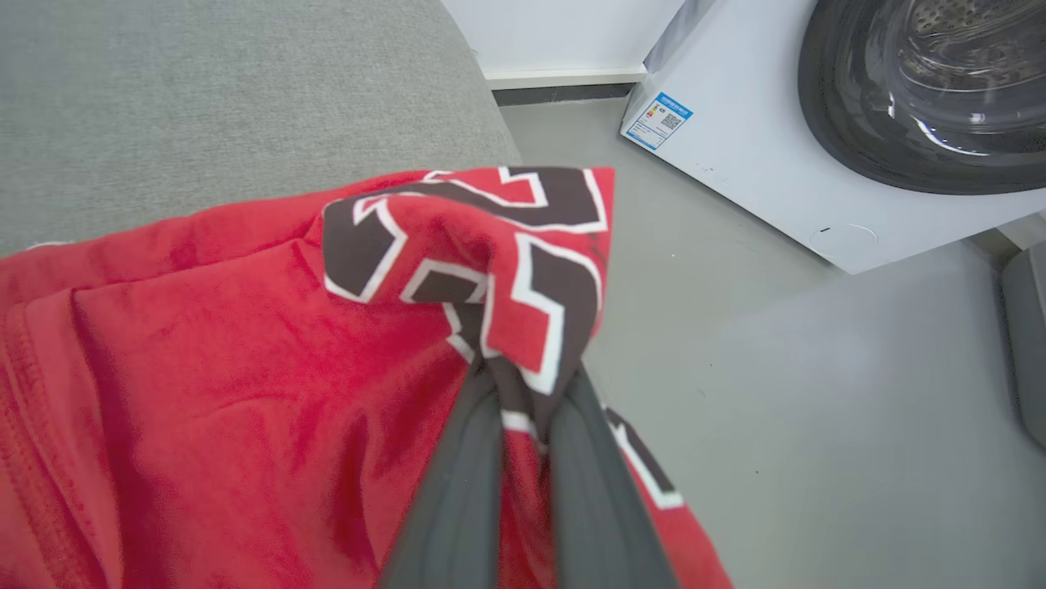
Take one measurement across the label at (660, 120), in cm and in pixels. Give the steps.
Real size ~ 9.1 cm
Endpoints: (641, 143), (676, 102)
Size in pixels = sqrt((676 - 641)**2 + (143 - 102)**2) = 54 px
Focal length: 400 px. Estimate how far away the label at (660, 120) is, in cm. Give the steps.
Depth = focal length * real size / size in pixels = 400 * 9.1 / 54 = 67.4 cm
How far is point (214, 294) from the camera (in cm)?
14.2
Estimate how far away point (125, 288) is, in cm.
13.5
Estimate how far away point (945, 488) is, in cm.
67.4
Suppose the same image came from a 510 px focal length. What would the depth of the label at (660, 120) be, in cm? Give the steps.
Depth = focal length * real size / size in pixels = 510 * 9.1 / 54 = 85.9 cm
